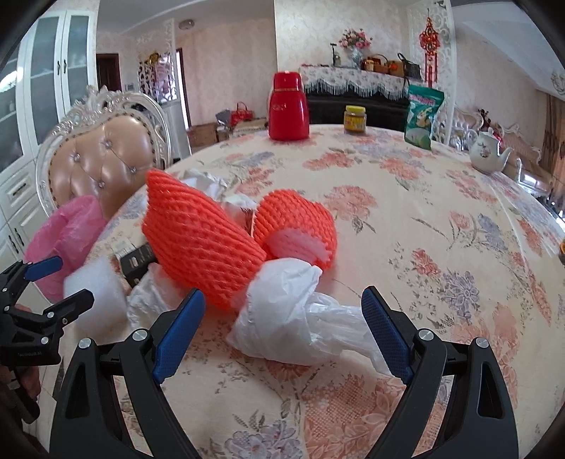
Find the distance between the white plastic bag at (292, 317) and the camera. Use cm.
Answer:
12.3
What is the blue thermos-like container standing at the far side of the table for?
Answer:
The container standing at the far side of the table is red, not blue, and its use isn't clear from the photo.
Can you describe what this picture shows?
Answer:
Black gripper fingers with blue tips reach over a table with a floral cover, where red and white netted or crumpled items lie in a pile, with an ornate tufted chair and a white cabinet in the room beyond.
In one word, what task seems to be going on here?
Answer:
Tidying
